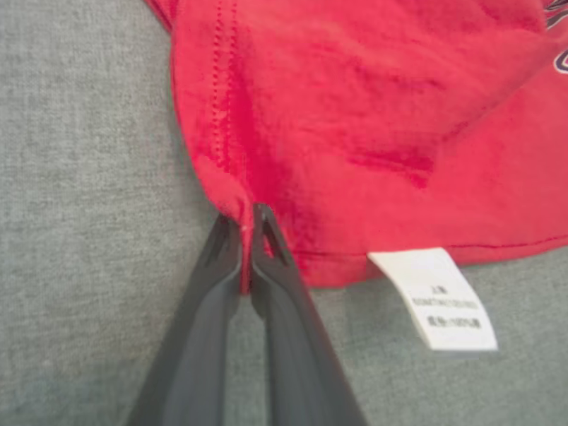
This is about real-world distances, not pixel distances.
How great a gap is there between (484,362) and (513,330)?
0.065ft

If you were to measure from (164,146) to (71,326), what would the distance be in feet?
0.183

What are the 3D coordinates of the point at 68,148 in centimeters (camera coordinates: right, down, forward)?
(-6.1, -1.8, 8.9)

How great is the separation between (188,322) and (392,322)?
0.079m

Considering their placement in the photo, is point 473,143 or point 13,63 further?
point 473,143

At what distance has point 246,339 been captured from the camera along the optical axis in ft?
0.324

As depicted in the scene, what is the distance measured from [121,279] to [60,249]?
0.018 meters

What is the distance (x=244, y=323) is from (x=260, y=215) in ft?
0.102

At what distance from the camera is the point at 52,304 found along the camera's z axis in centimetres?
7.9

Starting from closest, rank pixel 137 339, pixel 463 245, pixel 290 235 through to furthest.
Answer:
pixel 137 339, pixel 290 235, pixel 463 245

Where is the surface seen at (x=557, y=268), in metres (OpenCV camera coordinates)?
(0.115, 0.023, 0.162)

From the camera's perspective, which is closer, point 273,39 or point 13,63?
point 13,63

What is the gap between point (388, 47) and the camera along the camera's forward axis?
0.134 meters

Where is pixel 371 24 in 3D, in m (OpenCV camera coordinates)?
(0.034, -0.073, 0.135)

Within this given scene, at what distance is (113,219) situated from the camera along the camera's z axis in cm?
9.0

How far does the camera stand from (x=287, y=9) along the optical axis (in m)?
0.124

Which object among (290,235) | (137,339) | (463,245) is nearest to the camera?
(137,339)

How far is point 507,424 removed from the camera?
5.42 inches

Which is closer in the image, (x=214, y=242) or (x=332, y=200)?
(x=214, y=242)

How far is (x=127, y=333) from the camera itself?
0.280 feet

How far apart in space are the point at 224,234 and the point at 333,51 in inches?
3.12

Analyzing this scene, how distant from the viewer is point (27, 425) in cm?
7.2

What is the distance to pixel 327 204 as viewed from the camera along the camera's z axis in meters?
0.113
